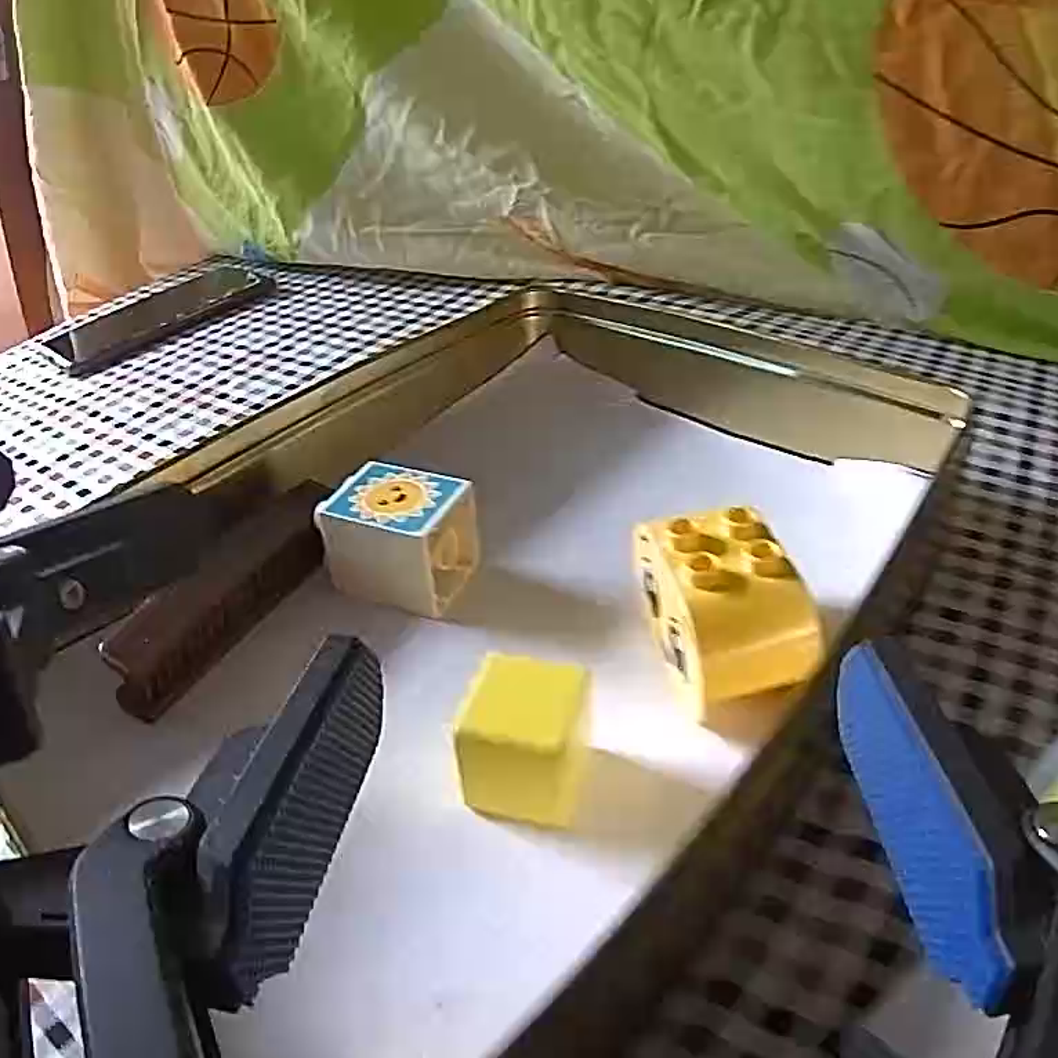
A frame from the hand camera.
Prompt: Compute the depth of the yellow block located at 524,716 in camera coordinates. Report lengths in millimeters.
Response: 176 millimeters

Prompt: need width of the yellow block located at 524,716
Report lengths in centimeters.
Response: 2.9 centimeters

